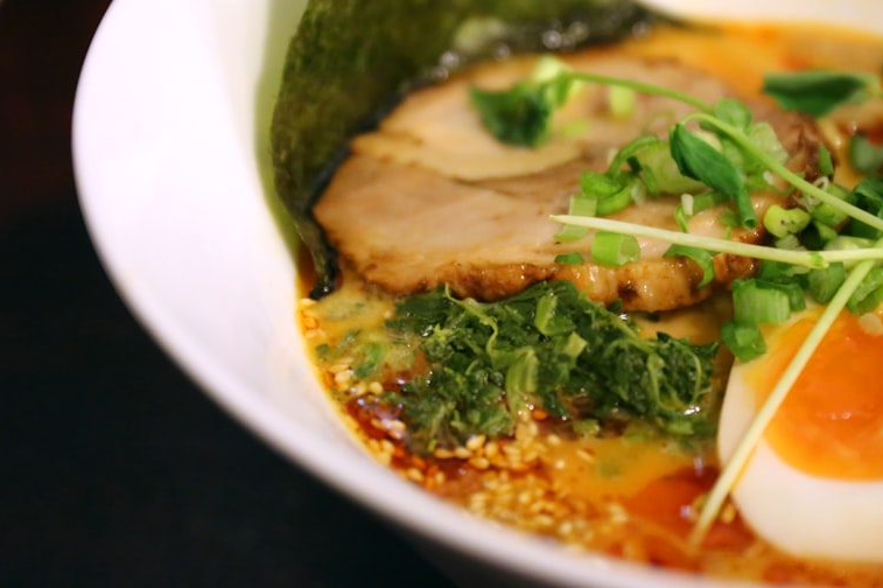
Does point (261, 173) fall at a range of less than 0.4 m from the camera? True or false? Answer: True
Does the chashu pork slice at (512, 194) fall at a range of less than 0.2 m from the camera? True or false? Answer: False
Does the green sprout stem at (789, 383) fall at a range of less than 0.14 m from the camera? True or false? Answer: False
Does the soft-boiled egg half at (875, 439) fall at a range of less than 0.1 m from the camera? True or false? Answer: False
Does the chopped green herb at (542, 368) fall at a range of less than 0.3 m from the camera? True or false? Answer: True
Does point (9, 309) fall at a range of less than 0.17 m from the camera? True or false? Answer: False
